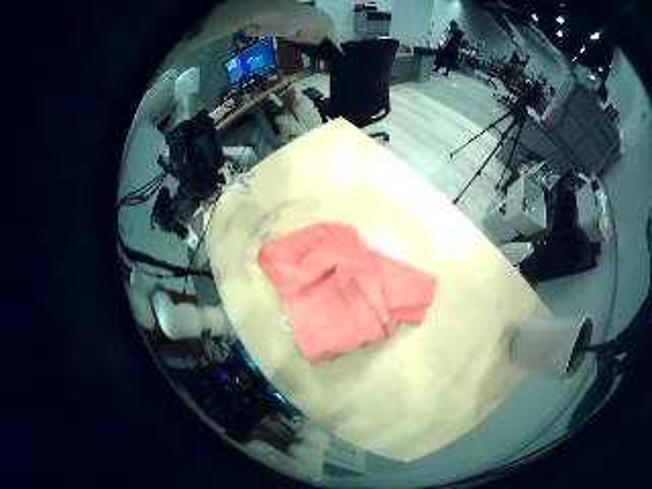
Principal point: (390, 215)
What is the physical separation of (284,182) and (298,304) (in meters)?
0.392

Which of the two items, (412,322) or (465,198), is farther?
(465,198)

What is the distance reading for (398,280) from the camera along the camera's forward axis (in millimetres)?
340

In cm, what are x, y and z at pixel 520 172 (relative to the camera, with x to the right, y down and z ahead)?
(128.4, -42.9, 119.7)

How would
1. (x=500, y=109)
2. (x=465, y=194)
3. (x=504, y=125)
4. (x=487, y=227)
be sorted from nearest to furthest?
(x=487, y=227)
(x=465, y=194)
(x=504, y=125)
(x=500, y=109)

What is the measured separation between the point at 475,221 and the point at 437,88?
295.2 cm

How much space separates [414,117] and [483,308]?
2249 millimetres

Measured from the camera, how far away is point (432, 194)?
468mm

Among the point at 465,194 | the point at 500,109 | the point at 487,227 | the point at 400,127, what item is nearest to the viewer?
the point at 487,227

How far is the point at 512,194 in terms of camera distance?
1.101 metres

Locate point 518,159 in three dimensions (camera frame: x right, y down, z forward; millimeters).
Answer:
(1486, -648, 1392)

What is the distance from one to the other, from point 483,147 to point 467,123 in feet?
1.853

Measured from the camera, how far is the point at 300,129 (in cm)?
160.4

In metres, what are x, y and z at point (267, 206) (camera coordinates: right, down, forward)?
(-0.395, -0.027, 0.405)

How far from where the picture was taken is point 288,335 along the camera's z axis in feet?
0.881

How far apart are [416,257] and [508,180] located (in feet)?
5.226

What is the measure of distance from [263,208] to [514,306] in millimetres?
835

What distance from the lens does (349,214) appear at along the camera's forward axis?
41.7cm

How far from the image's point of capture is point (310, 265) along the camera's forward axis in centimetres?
30.5

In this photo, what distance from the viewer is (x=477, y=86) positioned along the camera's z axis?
3078 mm

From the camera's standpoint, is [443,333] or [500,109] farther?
[500,109]

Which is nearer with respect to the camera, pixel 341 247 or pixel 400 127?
pixel 341 247

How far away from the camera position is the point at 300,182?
45.0cm
